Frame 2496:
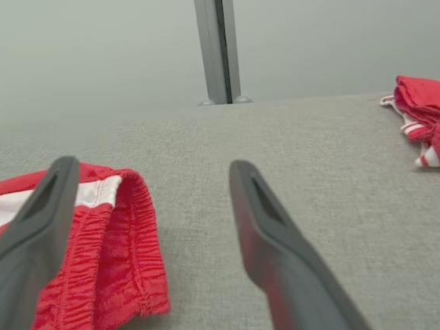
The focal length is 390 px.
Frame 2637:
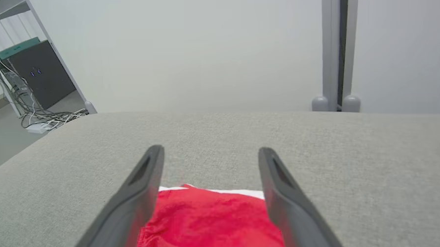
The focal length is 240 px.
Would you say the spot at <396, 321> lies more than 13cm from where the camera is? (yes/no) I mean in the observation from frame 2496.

Yes.

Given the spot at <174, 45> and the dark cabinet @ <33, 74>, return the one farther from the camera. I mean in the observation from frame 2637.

dark cabinet @ <33, 74>

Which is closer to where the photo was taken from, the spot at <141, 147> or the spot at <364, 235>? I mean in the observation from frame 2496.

spot at <364, 235>

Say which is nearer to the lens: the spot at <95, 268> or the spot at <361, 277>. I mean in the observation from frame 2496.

spot at <95, 268>

